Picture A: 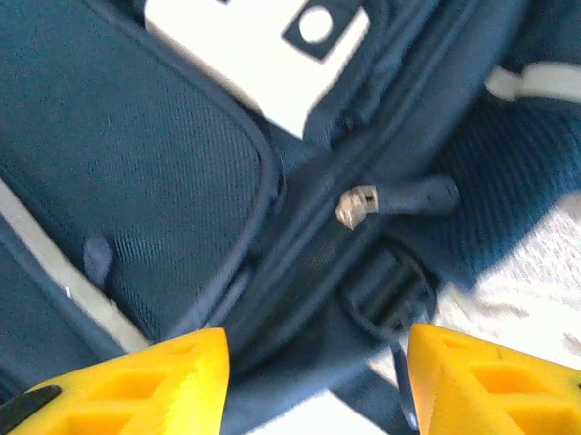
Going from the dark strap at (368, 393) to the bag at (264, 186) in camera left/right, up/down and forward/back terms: 4.8cm left, 11.0cm up and 5.5cm back.
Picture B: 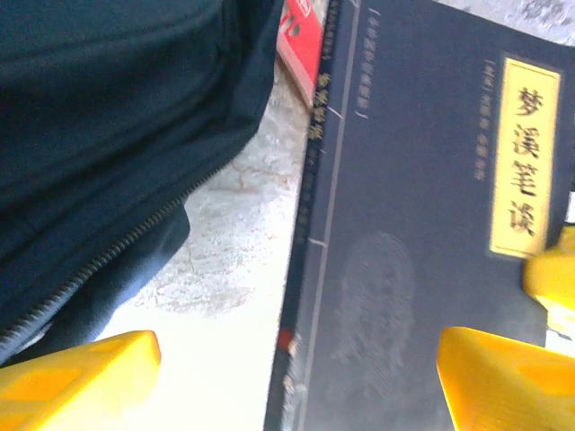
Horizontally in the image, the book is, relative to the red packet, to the right.
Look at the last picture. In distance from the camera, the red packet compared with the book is farther.
